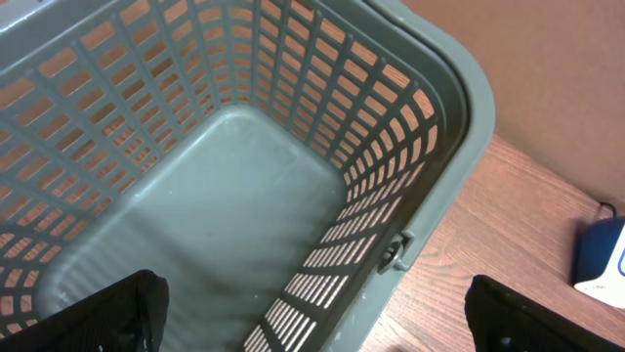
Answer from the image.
Input: In this wrist-cam shot, is the grey basket at <459, 108> right of the fingers? Yes or no?
Output: yes
Input: Vertically, in the tool's frame, how far is it from the tool tip's line to the grey basket at <459, 108>? Answer in cm. Tell me briefly.
Output: Jog 1.8cm up.
Input: After going 12cm forward, am I still short of the grey basket at <459, 108>? Yes or no?
Output: yes
